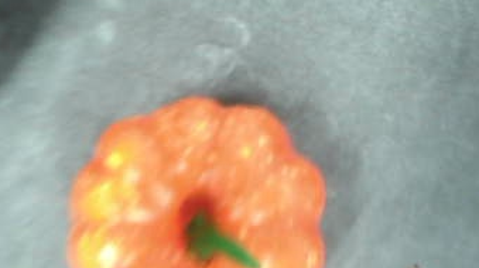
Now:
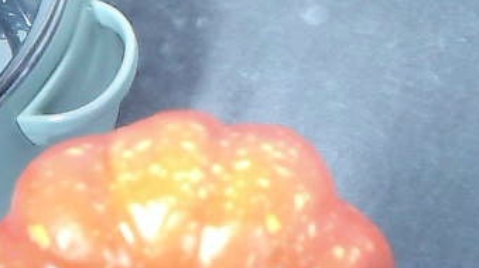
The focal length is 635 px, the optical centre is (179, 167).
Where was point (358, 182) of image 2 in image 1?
[407, 45]
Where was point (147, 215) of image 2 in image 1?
moved
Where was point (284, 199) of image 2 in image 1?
moved
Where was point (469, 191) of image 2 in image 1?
out of view
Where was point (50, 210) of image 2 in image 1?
moved
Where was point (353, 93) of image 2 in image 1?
out of view
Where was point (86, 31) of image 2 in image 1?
out of view
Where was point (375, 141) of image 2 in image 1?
out of view
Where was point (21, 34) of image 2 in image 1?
out of view
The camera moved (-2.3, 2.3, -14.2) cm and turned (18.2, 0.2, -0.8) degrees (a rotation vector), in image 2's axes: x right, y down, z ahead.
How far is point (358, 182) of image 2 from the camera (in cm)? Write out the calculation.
In image 1: (407, 45)
Lens distortion: small
With the camera's turn undone = (407, 45) rotated by (-18.2, -0.2, 0.8) degrees = (403, 252)
Shift in y = 252 − 182 = 70 px
Pixels from centre = 252 − 167 = 85 px
Depth = (focal length × move down − pixels from centre × move ahead) / shift = (635 × 2.3 − 85 × (-14.2)) / 70 = (1460.5 − (-1207)) / 70 = 2667.5 / 70 = 38.1 cm
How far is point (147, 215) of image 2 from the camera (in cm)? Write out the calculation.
In image 1: it moved, so can't triangulate
Depth ≈ 10.5 cm
